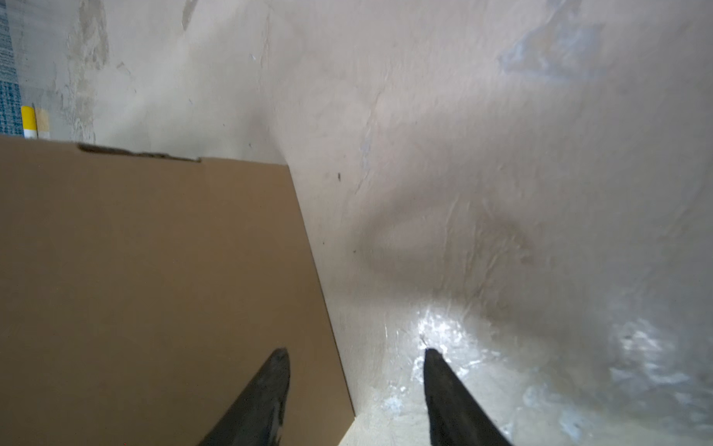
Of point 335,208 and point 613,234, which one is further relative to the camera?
point 335,208

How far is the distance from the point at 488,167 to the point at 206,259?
12.4cm

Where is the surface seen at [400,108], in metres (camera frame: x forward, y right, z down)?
(0.127, 0.021, -0.052)

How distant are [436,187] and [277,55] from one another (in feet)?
0.415

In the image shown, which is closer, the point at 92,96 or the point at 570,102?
the point at 570,102

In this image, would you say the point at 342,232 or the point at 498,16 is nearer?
the point at 498,16

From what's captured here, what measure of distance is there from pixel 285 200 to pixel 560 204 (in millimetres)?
134

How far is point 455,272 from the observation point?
12.3 centimetres

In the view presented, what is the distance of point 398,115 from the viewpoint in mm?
128

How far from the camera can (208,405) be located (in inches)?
3.85

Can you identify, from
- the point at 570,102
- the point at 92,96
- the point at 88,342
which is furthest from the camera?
the point at 92,96

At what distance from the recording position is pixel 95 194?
8.3cm

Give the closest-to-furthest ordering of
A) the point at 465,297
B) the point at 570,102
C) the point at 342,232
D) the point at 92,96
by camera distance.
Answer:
the point at 570,102
the point at 465,297
the point at 342,232
the point at 92,96

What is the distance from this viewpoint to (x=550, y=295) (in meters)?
0.106

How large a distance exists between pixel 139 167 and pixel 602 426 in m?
0.197

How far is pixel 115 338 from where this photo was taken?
0.263 ft

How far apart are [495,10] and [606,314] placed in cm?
11.8

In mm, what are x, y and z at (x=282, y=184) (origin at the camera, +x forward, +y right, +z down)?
(158, -45, -22)

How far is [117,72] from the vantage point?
0.902ft

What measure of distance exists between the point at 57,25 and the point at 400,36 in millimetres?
515

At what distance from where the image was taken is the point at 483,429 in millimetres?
63

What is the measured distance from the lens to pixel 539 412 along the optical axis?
0.112m

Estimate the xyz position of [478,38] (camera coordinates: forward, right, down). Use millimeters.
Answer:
(108, 51, -72)
